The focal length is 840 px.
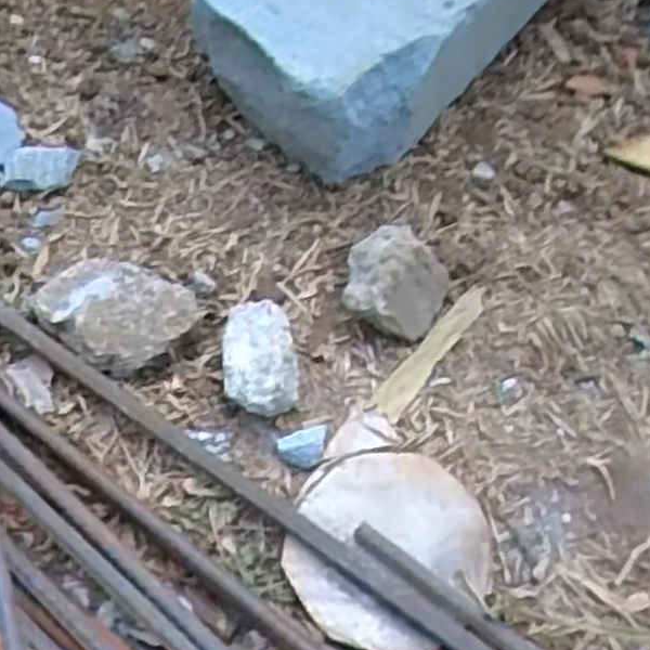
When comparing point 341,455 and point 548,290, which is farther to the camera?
point 548,290

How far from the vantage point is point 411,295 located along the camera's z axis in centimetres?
55.2

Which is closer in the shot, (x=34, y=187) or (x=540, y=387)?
(x=540, y=387)

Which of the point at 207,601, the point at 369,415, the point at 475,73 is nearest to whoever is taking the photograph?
the point at 207,601

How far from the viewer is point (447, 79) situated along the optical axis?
0.648 m

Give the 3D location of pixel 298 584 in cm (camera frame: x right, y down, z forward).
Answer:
(-1.5, 14.1, 46.9)

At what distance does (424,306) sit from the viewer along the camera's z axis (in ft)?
1.849

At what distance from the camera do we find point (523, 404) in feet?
1.773

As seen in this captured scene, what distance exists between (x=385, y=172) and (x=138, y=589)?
0.355m

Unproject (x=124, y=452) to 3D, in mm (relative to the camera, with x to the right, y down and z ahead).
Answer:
(-122, 77, 511)

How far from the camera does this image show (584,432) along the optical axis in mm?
528

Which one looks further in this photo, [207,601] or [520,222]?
[520,222]

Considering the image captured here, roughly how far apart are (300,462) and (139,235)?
8.52 inches

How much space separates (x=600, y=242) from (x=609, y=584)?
248mm

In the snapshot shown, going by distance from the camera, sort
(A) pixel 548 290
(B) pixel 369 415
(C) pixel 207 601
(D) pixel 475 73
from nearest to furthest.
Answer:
(C) pixel 207 601 < (B) pixel 369 415 < (A) pixel 548 290 < (D) pixel 475 73

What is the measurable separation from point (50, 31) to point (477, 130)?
1.261 feet

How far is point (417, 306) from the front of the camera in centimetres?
55.8

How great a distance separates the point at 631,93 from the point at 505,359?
0.312 meters

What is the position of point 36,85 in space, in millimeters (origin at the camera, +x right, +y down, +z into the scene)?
(-244, -202, 688)

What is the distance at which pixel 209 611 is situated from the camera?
1.511 feet

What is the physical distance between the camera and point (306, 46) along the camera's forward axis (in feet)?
1.895

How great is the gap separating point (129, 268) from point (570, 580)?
13.01 inches

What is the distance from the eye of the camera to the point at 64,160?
623 mm
